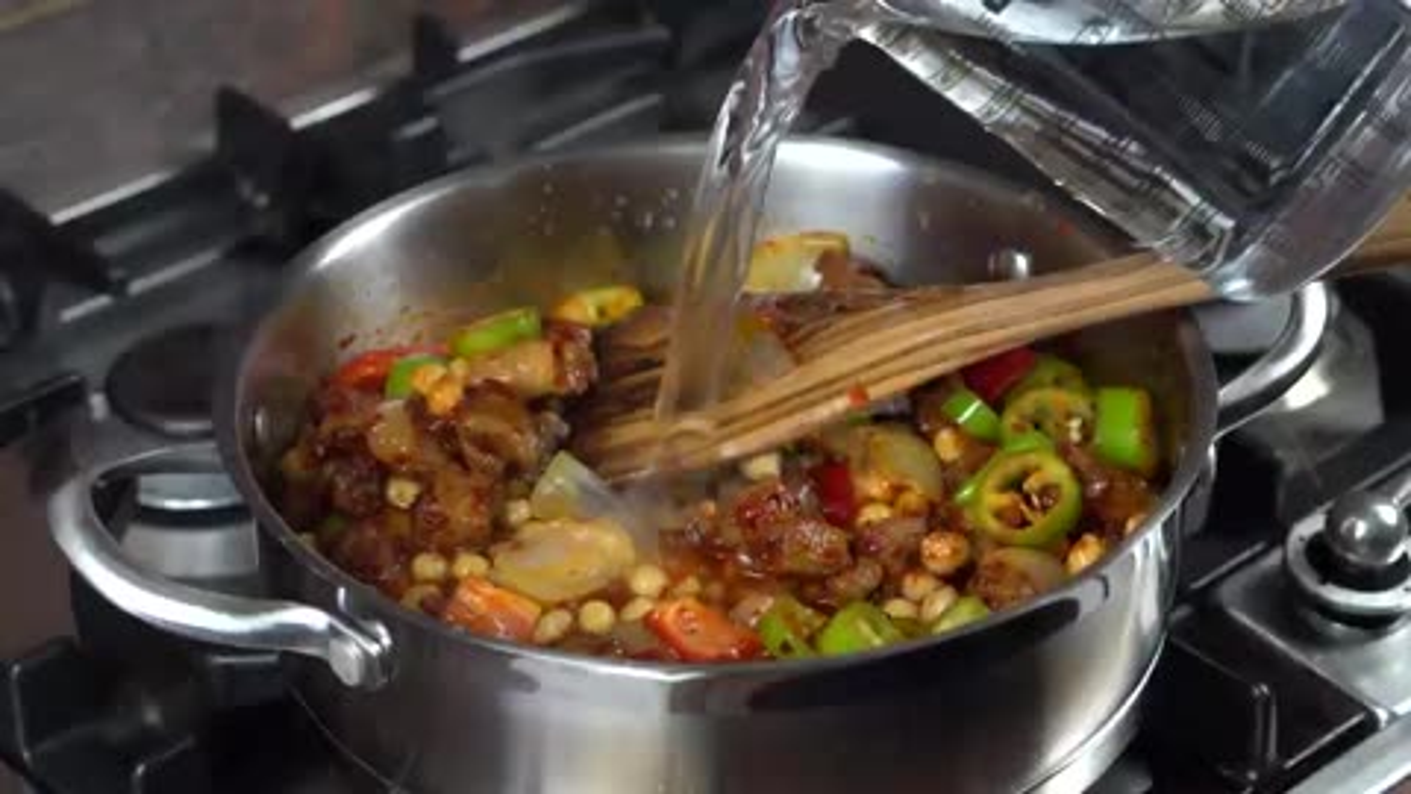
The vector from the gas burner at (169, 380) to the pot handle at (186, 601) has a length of 6.1 inches.
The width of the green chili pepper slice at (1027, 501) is 1.2 inches.
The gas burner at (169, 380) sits 46.4 inches from the camera.
